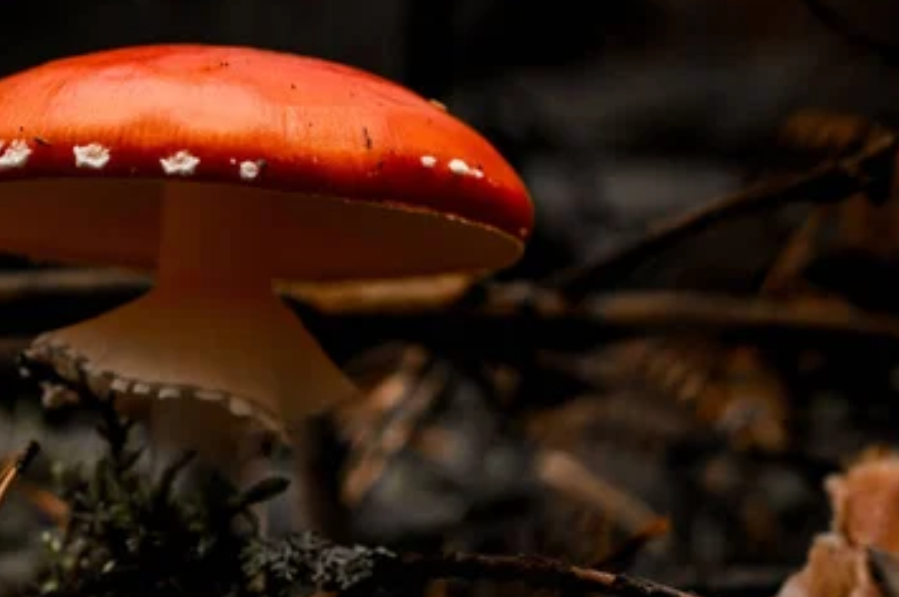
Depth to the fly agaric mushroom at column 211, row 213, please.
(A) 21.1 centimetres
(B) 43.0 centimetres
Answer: (A) 21.1 centimetres
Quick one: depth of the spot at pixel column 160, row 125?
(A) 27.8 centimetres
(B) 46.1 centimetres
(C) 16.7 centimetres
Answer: (C) 16.7 centimetres
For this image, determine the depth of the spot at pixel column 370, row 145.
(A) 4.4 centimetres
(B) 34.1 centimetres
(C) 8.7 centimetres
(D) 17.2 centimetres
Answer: (D) 17.2 centimetres
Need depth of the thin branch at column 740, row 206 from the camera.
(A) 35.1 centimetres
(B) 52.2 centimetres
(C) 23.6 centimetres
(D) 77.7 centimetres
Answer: (C) 23.6 centimetres
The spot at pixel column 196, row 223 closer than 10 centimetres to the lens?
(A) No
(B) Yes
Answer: (A) No
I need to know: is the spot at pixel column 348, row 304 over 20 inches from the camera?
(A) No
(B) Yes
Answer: (A) No
